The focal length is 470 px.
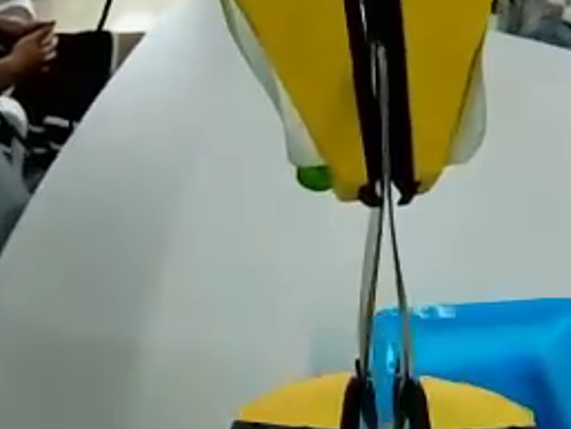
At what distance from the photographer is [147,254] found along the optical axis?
0.290 meters

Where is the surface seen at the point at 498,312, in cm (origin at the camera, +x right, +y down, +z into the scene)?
(10.3, 5.1, 21.1)

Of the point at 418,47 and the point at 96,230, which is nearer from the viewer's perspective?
the point at 418,47

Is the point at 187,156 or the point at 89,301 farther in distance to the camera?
the point at 187,156

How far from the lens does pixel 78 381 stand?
22.0cm

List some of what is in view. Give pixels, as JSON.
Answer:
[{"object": "tweezers", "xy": [367, 292]}]

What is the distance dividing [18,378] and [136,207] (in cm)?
14.6

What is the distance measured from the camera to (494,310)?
21.1cm

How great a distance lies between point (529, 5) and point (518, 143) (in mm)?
2000

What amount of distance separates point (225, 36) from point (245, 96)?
0.152 metres

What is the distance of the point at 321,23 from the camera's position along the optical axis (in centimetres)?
6.5

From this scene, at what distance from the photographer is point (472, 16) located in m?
0.063

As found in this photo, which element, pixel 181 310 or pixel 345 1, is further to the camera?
pixel 181 310

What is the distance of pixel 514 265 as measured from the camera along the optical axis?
1.004 feet

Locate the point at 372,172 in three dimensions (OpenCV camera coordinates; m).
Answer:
(0.012, -0.006, 0.067)

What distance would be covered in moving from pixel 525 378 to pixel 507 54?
56.4cm

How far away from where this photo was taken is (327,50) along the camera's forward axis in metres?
0.065

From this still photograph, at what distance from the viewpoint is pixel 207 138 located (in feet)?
1.269
